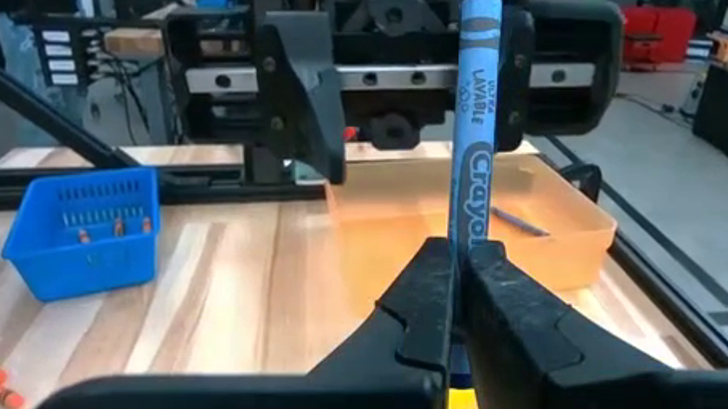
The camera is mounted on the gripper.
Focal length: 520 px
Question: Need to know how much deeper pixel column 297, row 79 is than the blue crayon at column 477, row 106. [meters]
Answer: Roughly 0.080 m.

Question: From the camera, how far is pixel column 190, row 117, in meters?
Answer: Roughly 0.230 m.

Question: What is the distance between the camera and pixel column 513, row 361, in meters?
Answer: Roughly 0.070 m.

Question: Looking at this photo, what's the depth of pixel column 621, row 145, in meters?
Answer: Roughly 3.174 m.

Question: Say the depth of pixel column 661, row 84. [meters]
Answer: Roughly 4.381 m.

